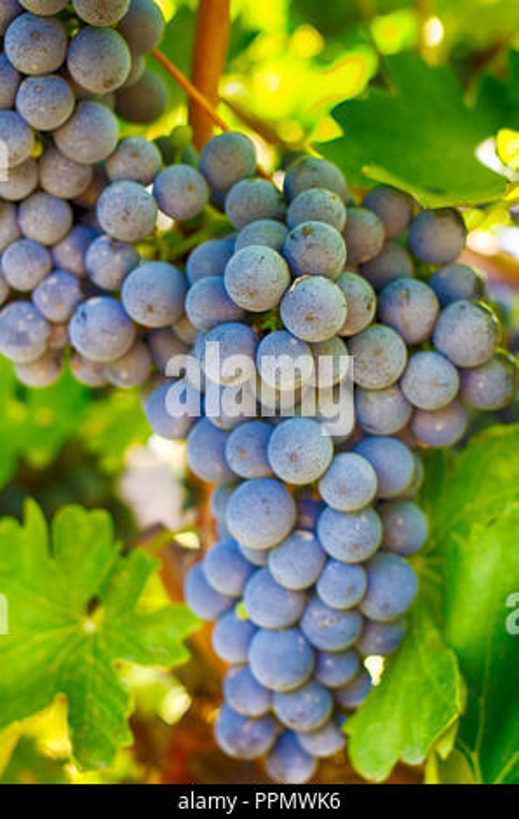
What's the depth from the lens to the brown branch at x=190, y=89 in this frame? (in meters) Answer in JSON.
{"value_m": 0.274}
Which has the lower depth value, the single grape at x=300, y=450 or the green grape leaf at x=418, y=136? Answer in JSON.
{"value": "single grape"}
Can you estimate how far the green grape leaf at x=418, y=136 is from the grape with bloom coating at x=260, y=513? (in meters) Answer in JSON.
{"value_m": 0.106}
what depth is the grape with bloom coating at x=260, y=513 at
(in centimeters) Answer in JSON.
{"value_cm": 24.9}
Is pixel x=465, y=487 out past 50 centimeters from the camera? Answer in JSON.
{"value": false}
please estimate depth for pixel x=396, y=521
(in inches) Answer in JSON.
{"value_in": 10.3}
